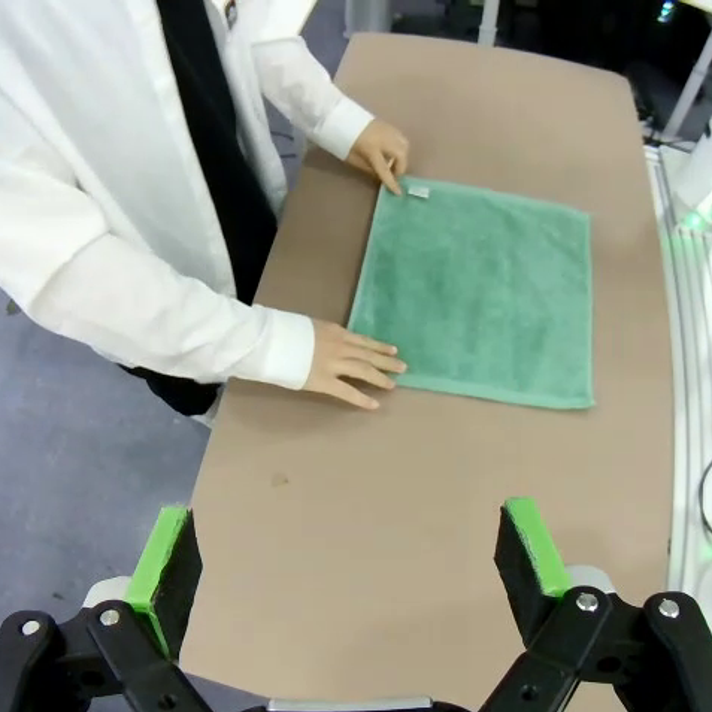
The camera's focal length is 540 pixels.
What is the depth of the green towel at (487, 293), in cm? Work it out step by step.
True size ≈ 33.3 cm
Endpoints: (361, 274), (591, 310)
Size in the image = √((591 − 361)² + (310 − 274)²) = 233 px
Distance from the camera = focal length × true size / size in the image = 540 × 33.3 / 233 = 77.2 cm
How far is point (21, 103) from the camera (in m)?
0.349
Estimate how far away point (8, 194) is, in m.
0.381
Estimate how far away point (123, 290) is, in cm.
48.4
